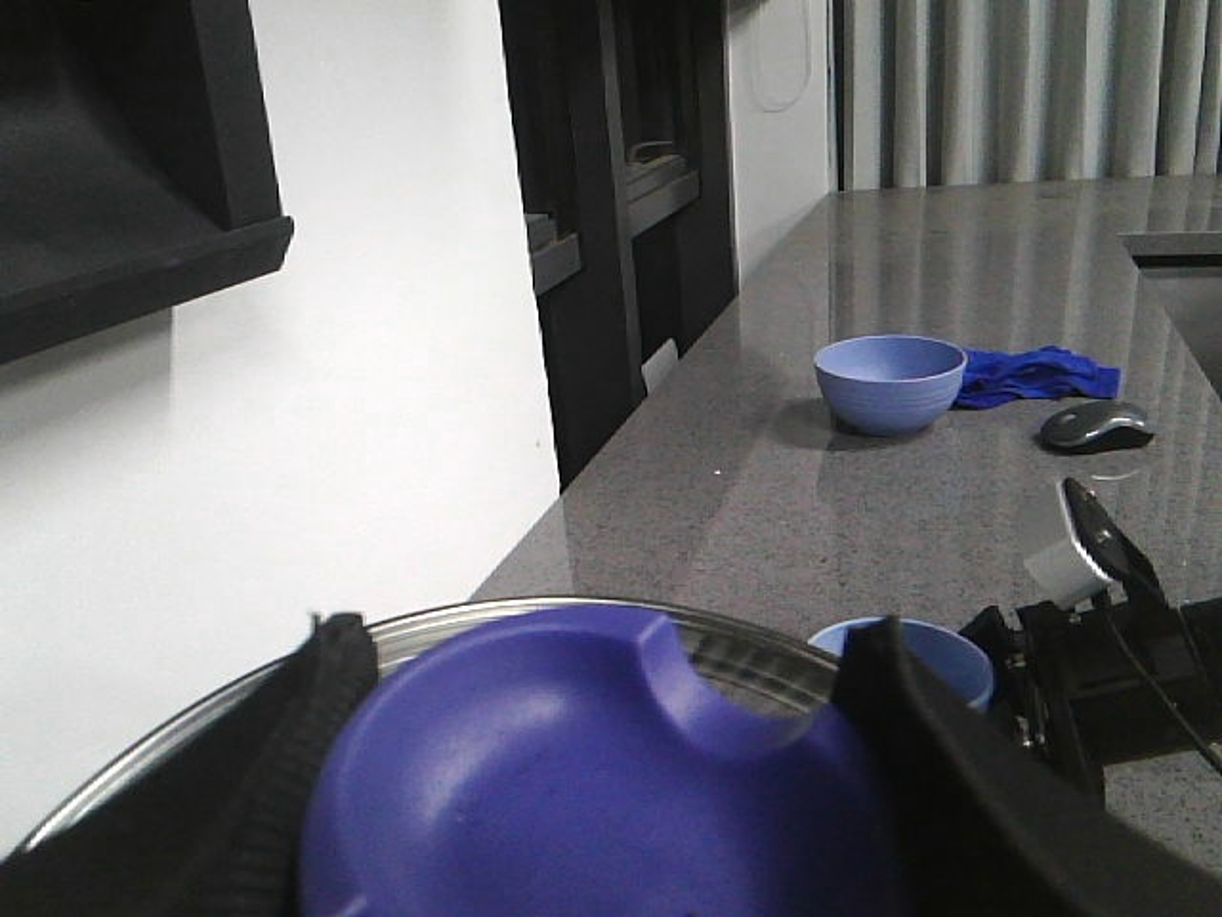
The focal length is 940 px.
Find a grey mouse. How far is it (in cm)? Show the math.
Position in the image: (1095, 426)
Opposite edges: (1091, 402), (1098, 451)
Apparent span = √((1098 − 1091)² + (451 − 402)²) = 49 px
Actual span ≈ 4.7 cm
Distance = focal length × actual span / apparent span = 940 × 4.7 / 49 = 90.2 cm
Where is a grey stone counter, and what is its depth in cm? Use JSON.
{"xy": [802, 518], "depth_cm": 78.7}
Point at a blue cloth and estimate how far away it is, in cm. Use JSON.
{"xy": [1032, 373], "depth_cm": 99.1}
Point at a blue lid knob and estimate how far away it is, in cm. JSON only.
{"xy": [575, 767], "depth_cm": 10.8}
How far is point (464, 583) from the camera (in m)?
0.71
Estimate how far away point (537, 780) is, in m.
0.11
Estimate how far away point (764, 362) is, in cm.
116.5
